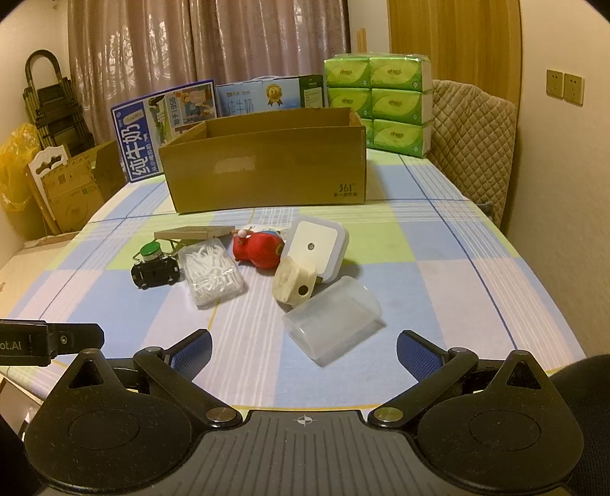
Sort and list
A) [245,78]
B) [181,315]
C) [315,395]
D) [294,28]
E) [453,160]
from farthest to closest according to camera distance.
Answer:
[245,78], [294,28], [453,160], [181,315], [315,395]

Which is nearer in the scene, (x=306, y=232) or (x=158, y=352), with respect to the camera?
(x=158, y=352)

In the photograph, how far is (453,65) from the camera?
62.9 cm

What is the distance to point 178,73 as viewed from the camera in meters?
1.29

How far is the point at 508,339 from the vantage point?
21.6 cm

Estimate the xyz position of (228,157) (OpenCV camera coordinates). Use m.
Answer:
(-0.116, -0.163, 0.403)

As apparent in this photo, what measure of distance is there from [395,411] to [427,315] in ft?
0.72

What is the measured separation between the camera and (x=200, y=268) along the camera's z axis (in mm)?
306

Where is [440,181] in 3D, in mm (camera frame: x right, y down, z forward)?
(272, -166, 510)

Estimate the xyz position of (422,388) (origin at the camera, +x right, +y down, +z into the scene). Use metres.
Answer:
(0.031, 0.033, 0.067)

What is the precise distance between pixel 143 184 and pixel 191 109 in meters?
0.23

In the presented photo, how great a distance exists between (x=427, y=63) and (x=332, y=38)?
1.07 meters

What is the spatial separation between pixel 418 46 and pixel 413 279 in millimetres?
759

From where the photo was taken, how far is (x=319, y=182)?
425mm

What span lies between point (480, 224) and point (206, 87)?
0.66 m

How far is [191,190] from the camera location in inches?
17.44

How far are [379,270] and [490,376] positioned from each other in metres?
0.24

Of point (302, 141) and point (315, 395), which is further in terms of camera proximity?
point (302, 141)

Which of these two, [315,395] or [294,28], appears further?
[294,28]

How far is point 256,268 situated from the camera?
0.33 metres

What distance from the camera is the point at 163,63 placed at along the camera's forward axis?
1236 millimetres

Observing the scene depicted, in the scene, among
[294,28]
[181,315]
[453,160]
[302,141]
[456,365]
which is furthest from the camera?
[294,28]

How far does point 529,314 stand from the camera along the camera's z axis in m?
0.23
